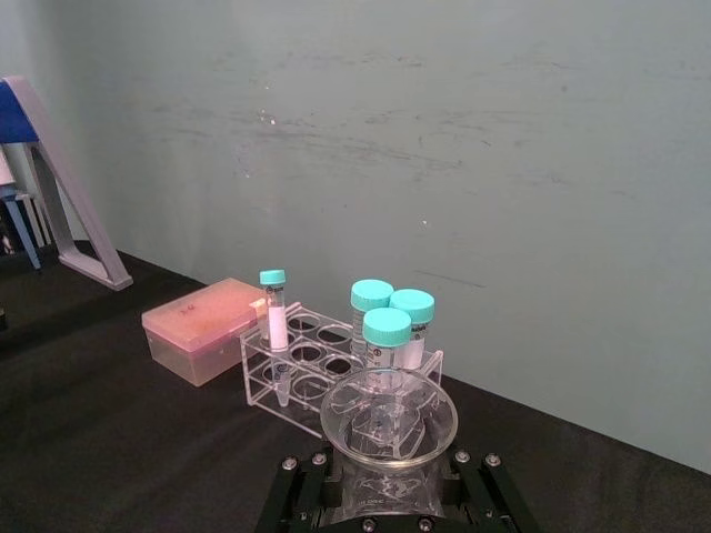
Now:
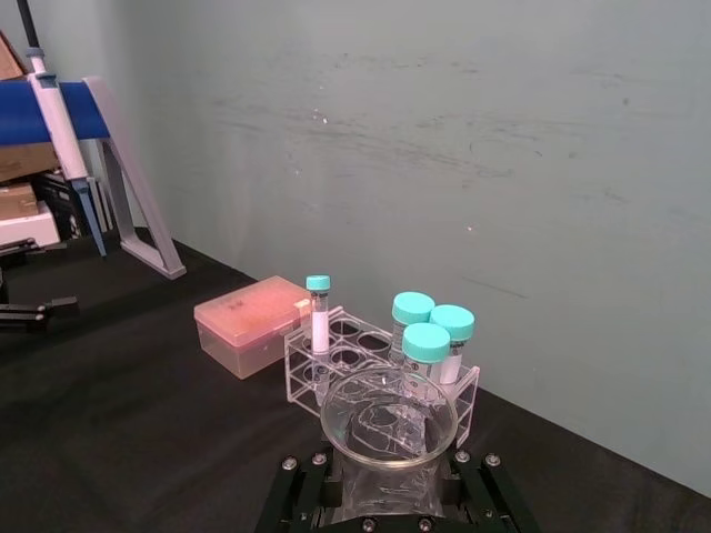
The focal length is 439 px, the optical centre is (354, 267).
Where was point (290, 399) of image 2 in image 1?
[251, 402]
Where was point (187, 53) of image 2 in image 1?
[124, 58]
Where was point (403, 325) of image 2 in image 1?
[363, 313]
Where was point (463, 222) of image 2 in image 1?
[418, 216]
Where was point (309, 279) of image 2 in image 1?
[262, 273]
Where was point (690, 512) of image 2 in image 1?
[651, 474]
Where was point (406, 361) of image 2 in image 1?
[368, 348]
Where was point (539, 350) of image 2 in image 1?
[499, 338]
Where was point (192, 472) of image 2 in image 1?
[146, 488]
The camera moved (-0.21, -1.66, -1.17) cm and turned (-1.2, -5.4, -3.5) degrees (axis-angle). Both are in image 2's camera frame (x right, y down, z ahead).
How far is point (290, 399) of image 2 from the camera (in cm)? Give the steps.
In image 1: (251, 402)
Lens distortion: small
Corrected for the turn = (251, 402) rotated by (1.2, 5.4, 3.5) degrees = (287, 385)
Shift in y = 385 - 399 = -14 px
Pixels from centre = 385 - 267 = 118 px
Depth = (focal length * move down - pixels from centre * move ahead) / shift = (439 * (-1.66) - 118 * (-1.17)) / (-14) = (-728.74 - (-138.06)) / (-14) = -590.68 / (-14) = 42.2 cm
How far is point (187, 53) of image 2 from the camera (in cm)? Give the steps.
In image 1: (124, 58)
Lens distortion: small
Corrected for the turn = (124, 58) rotated by (1.2, 5.4, 3.5) degrees = (185, 44)
Shift in y = 44 - 53 = -9 px, too small to triangulate
Estimated depth ~ 106.5 cm
